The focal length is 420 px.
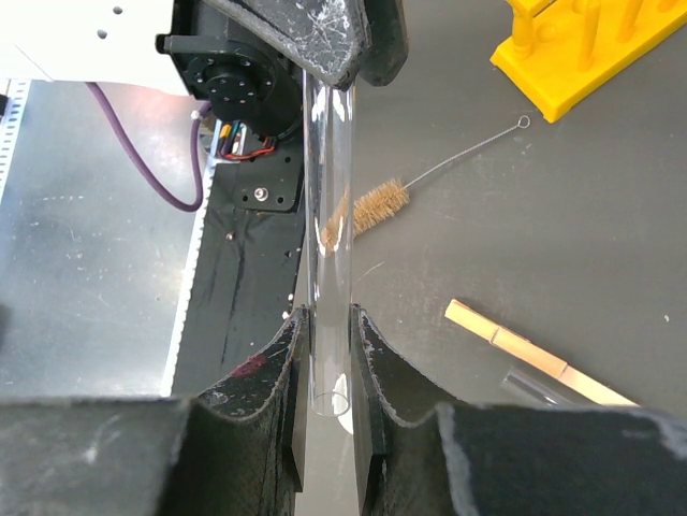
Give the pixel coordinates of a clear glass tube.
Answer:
(329, 215)

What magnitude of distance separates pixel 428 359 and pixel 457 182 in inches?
5.78

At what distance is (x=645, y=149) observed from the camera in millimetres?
301

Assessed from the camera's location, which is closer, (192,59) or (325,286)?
(325,286)

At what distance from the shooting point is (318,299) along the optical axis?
133 mm

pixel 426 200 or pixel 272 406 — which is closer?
pixel 272 406

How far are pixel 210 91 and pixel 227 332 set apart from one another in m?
0.215

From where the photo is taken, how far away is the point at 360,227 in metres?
0.361

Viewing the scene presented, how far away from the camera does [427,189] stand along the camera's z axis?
1.170ft

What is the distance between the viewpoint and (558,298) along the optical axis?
308 millimetres

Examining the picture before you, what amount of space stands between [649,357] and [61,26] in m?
0.454

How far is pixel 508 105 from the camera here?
0.343 metres

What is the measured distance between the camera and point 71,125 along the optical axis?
540 millimetres

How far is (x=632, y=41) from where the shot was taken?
0.303 m

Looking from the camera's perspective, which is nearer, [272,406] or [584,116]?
[272,406]

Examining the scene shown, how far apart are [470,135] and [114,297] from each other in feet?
1.324

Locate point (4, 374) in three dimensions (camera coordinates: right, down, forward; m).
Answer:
(-0.412, 0.138, 0.506)

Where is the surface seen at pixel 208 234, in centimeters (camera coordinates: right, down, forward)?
(-13.7, -2.7, 42.8)
